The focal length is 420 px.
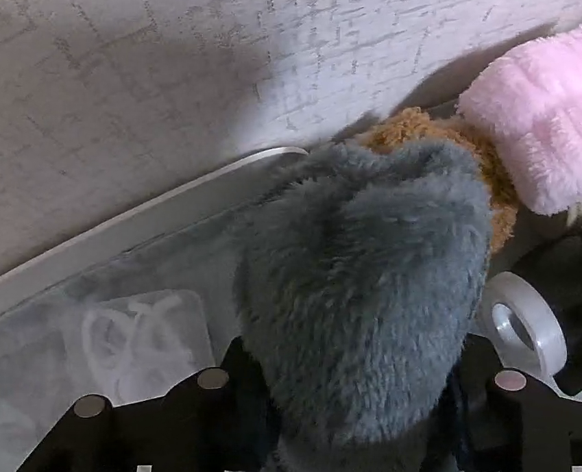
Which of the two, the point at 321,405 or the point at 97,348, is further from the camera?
the point at 97,348

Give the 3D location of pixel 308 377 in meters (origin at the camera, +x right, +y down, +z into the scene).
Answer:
(0.003, 0.027, 0.078)

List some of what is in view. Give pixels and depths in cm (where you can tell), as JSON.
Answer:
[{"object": "tape roll", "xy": [524, 331]}, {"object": "grey fluffy slipper", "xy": [356, 296], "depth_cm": 7.2}]

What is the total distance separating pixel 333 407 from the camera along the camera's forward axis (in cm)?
7.5

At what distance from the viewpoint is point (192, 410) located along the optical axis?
0.248 ft

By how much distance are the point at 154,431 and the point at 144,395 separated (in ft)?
0.36

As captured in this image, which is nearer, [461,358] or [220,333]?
[461,358]

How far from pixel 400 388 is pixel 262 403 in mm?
28

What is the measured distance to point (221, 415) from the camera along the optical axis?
7.8 centimetres

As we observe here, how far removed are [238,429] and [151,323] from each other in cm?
11.5

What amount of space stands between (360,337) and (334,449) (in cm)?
2.6

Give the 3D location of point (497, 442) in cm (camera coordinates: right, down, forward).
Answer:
(3.6, 3.9, 6.5)

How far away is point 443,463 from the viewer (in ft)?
0.27

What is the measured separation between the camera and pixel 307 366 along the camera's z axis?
7.7 cm

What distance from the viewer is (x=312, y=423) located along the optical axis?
3.09 inches

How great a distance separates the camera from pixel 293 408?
8.1 centimetres

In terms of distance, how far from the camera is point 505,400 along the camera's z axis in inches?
2.75

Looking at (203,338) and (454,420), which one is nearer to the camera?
(454,420)
